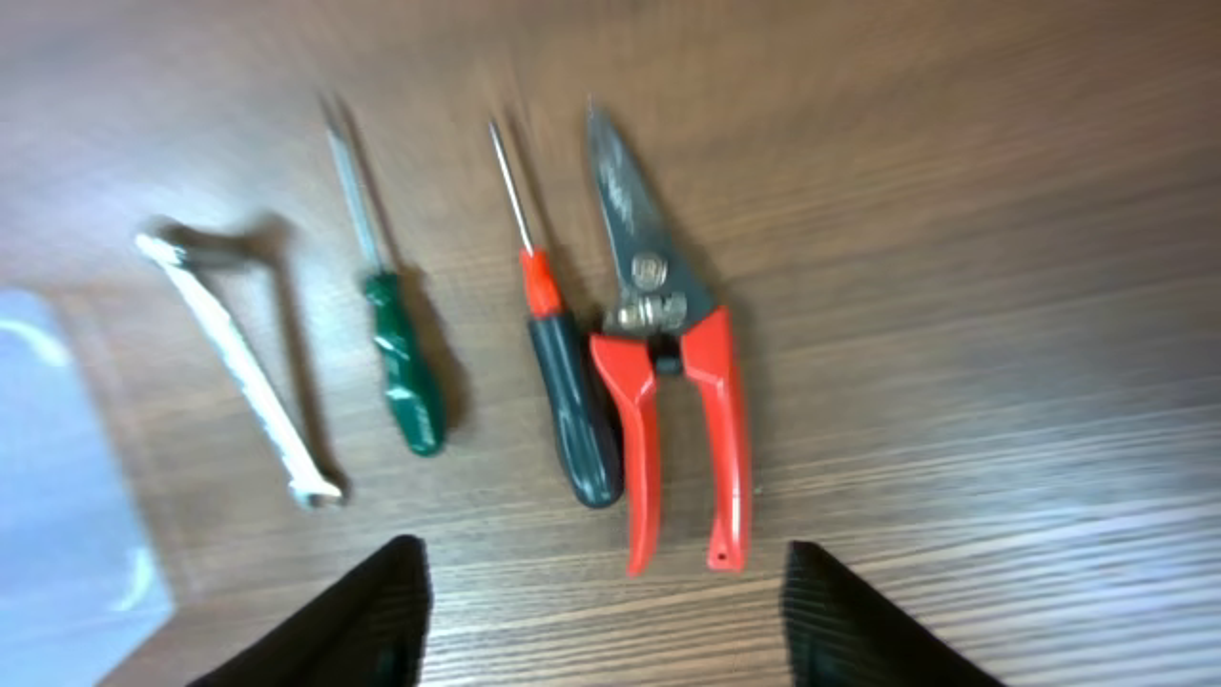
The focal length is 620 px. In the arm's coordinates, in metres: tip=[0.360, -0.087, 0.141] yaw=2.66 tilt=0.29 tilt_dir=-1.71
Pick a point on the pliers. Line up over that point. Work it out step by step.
Pliers: at (668, 334)
Spot straight below the gripper: (644, 371)
Offset right in the picture ≈ 0.009 m
Offset up in the picture ≈ 0.017 m
Picture right, in the arm's axes = (cos(yaw), sin(yaw)) = (cos(2.66), sin(2.66)) = (-0.886, 0.463)
Picture up, in the arm's axes = (-sin(yaw), cos(yaw)) = (-0.463, -0.886)
Move = offset right × picture right + offset up × picture up = 0.009 × (-0.886, 0.463) + 0.017 × (-0.463, -0.886) = (-0.016, -0.011) m
Target = tip + move = (0.360, -0.087) + (-0.016, -0.011) = (0.344, -0.098) m
Length of the move = √((-0.016)² + (-0.011)²) = 0.019 m
Lined up before the move (within 0.02 m)? 0.019 < 0.02, so yes
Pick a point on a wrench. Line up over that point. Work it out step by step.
Wrench: at (163, 247)
Spot straight below the gripper: (644, 371)
Offset right in the picture ≈ -0.172 m
Offset up in the picture ≈ 0.047 m
Picture right, in the arm's axes = (cos(yaw), sin(yaw)) = (cos(2.66), sin(2.66)) = (-0.886, 0.463)
Picture up, in the arm's axes = (-sin(yaw), cos(yaw)) = (-0.463, -0.886)
Move = offset right × picture right + offset up × picture up = -0.172 × (-0.886, 0.463) + 0.047 × (-0.463, -0.886) = (0.131, -0.121) m
Target = tip + move = (0.360, -0.087) + (0.131, -0.121) = (0.491, -0.208) m
Length of the move = √(0.131² + (-0.121)²) = 0.178 m
Lined up before the move (within 0.02 m)? 0.178 ≥ 0.02, so no
